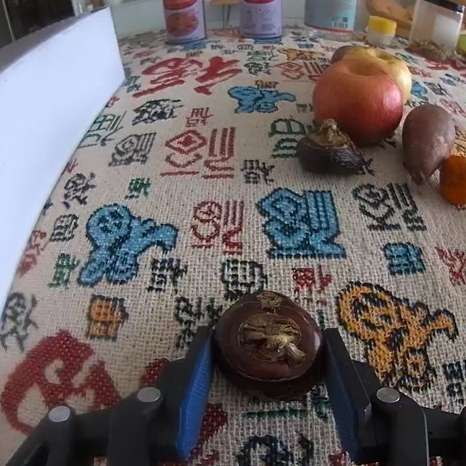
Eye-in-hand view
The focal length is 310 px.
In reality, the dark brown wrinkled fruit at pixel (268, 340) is 3.8 centimetres wide.
